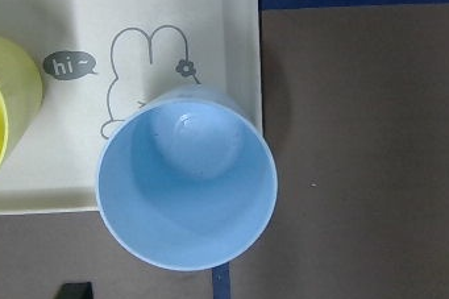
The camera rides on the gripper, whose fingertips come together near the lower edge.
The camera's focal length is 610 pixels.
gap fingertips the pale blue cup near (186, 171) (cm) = 18.7
